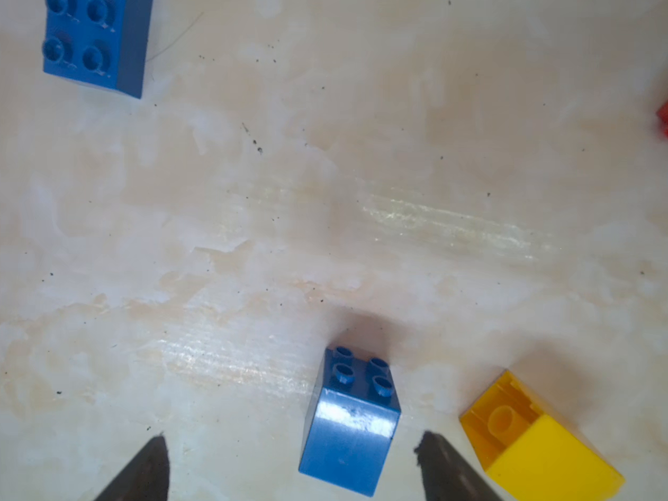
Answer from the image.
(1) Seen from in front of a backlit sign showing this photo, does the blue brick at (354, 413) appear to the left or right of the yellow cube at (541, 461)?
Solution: left
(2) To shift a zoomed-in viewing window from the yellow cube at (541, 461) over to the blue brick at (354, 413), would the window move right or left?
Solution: left
